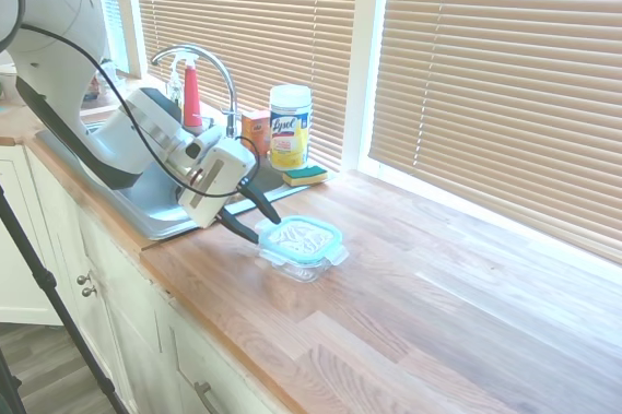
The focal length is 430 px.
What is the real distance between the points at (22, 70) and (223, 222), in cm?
42.5
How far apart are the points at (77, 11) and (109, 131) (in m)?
0.228
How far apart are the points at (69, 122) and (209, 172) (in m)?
0.263
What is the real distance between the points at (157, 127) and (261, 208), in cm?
22.2
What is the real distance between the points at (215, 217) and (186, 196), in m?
0.070
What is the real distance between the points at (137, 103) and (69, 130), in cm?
13.2
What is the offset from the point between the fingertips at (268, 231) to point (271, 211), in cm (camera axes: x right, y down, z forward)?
0.6, -3.6, -3.6
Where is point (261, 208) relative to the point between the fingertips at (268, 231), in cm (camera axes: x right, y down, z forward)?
-1.1, -4.2, -3.8
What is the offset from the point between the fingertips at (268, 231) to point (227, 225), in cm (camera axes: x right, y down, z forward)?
-7.8, -1.0, 2.5
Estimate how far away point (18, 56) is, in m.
0.479
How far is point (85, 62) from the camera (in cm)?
51.0
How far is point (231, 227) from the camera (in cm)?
83.4
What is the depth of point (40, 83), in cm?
50.7
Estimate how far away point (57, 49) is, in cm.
47.3
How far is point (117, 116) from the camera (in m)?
0.681
